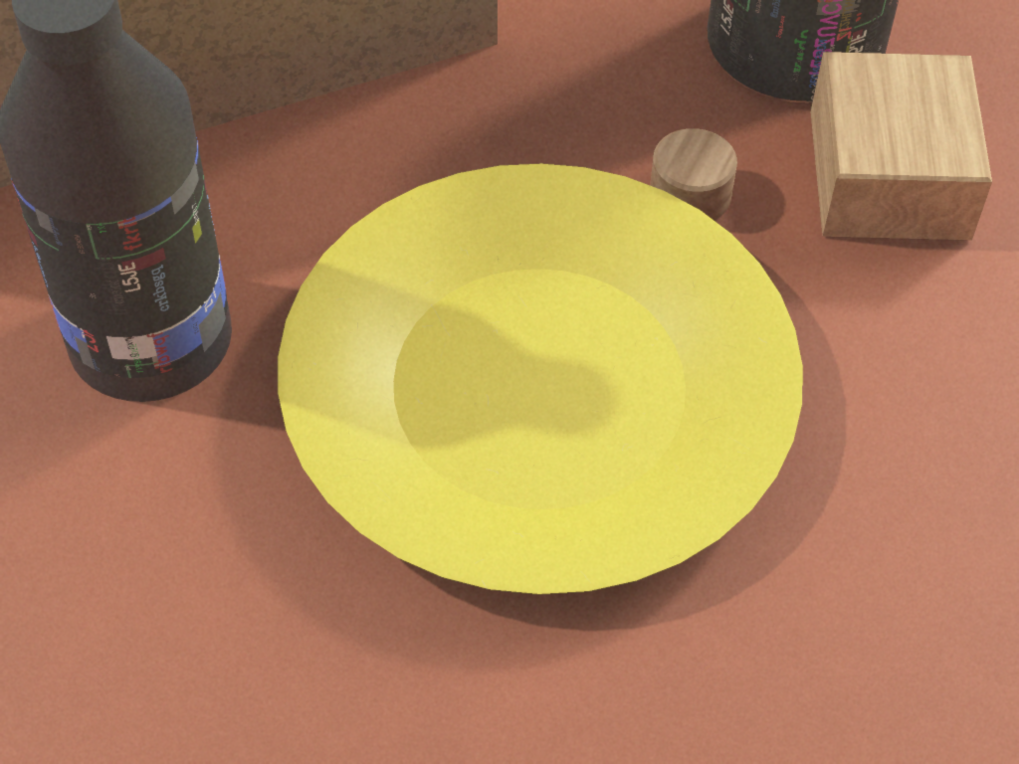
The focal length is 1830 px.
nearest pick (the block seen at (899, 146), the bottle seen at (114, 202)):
the bottle
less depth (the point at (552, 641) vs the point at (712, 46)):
the point at (552, 641)
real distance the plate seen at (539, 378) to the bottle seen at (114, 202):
17 cm
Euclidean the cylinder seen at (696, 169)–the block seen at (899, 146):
8 cm
